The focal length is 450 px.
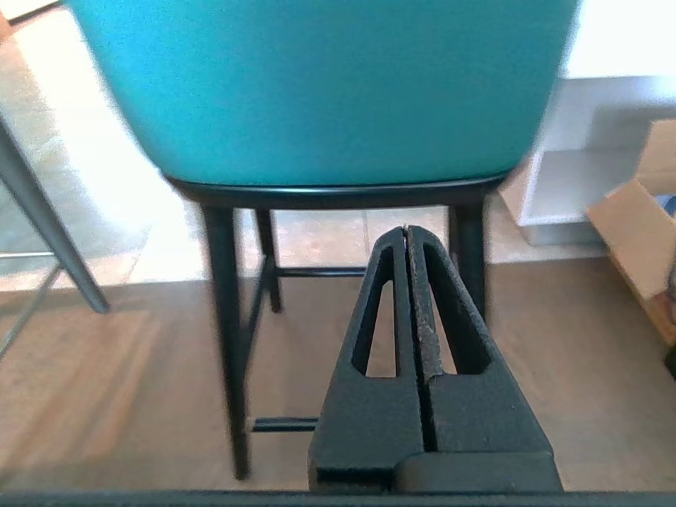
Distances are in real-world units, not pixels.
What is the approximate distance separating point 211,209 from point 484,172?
0.871 ft

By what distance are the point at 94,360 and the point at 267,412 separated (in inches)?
15.61

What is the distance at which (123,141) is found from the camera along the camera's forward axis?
176.2cm

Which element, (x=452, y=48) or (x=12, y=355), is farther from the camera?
(x=12, y=355)

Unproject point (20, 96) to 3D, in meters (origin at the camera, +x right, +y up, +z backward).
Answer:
(-1.478, 0.733, -2.197)

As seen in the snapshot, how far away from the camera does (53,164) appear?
1.642 metres

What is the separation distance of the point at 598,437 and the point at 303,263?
0.724 metres

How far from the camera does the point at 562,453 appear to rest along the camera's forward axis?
72.0 centimetres

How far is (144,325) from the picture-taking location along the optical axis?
101.7 centimetres

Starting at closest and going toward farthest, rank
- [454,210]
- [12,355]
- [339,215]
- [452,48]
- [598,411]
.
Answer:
[452,48] < [454,210] < [598,411] < [12,355] < [339,215]

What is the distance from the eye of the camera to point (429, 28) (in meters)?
0.272

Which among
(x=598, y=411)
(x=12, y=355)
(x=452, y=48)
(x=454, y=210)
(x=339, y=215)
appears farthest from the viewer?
(x=339, y=215)

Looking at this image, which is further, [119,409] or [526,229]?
[526,229]

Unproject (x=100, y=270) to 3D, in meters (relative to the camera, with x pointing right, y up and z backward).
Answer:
(-0.596, -0.044, -1.173)

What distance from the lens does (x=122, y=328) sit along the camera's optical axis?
101.5cm

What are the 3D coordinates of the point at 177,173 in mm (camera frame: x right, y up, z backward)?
(-135, 67, -391)

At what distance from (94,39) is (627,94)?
49.98 inches

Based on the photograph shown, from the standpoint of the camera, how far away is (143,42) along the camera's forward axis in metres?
0.298

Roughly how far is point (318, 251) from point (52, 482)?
27.48 inches

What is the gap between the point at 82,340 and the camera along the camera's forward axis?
0.999m

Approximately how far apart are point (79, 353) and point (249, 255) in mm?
430

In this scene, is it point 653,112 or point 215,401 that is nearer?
point 215,401

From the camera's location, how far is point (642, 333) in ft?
2.912
